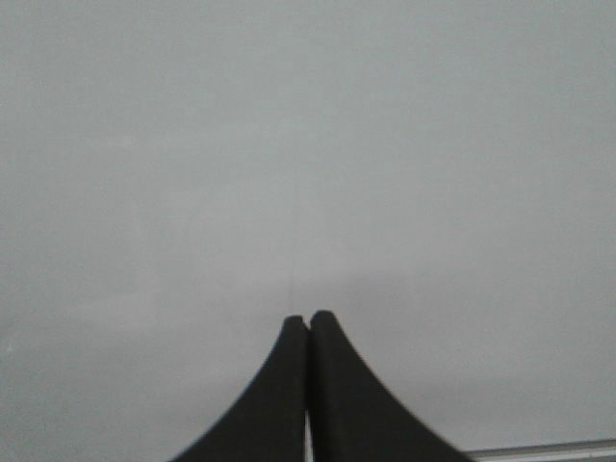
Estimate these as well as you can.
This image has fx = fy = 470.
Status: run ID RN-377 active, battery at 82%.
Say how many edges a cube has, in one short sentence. A cube has twelve edges.
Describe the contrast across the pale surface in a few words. Very low and washed out
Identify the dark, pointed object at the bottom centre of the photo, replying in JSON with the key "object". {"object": "robot gripper fingers"}
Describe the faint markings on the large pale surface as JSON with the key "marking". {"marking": "faint horizontal and vertical lines"}
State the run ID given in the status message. RN-377
How far is the board at <289, 144> from where the picture was taken? I need it in centimeters. 24.1
